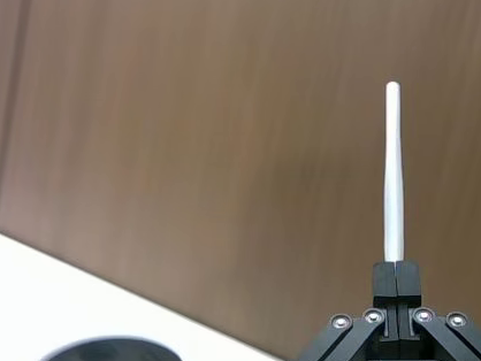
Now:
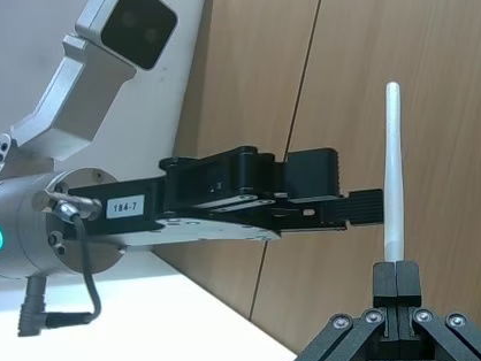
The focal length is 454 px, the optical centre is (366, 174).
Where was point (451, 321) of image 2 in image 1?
on the gripper
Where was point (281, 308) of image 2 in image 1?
[33, 210]
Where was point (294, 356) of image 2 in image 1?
[52, 262]
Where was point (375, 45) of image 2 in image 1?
out of view
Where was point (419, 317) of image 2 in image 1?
on the gripper
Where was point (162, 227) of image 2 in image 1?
out of view
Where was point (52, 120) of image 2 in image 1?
out of view
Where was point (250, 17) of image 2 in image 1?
out of view
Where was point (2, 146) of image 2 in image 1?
out of view
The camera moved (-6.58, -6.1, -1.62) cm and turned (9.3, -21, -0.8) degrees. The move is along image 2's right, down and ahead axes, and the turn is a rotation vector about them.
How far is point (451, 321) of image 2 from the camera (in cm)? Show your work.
Same point in image 1: it moves with the camera, so can't triangulate
Depth ≈ 14.7 cm
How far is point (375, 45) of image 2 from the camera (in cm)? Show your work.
Same point in image 1: out of view, so can't triangulate
Depth ≈ 61.9 cm
